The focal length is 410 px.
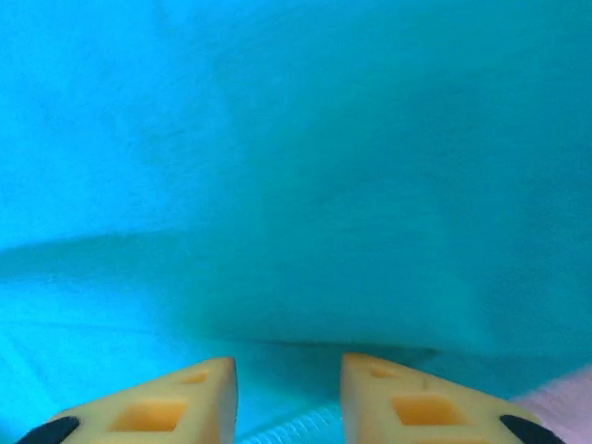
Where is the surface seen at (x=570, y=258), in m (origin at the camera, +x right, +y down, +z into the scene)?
(0.058, 0.008, 0.086)

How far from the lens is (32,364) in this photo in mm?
122

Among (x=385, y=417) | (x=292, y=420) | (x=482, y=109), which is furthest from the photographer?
(x=292, y=420)

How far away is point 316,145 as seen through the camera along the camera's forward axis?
94mm

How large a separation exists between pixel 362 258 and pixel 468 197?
27mm

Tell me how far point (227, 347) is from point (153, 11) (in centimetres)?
8.4

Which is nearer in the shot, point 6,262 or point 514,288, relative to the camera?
point 514,288

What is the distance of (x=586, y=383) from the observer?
3.57 inches

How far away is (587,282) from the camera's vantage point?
3.40 inches

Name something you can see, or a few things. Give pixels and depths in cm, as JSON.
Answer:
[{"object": "hem", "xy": [275, 440], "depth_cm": 10.8}]

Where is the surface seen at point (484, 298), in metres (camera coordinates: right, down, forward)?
(0.042, 0.017, 0.091)

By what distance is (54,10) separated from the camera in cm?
9.7

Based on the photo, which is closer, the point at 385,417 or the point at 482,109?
the point at 385,417

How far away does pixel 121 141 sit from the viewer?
10.2cm

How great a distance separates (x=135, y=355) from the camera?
11.3 centimetres

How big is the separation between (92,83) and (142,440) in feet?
0.275

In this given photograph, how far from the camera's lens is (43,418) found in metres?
0.125

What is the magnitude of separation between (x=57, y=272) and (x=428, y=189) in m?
0.102
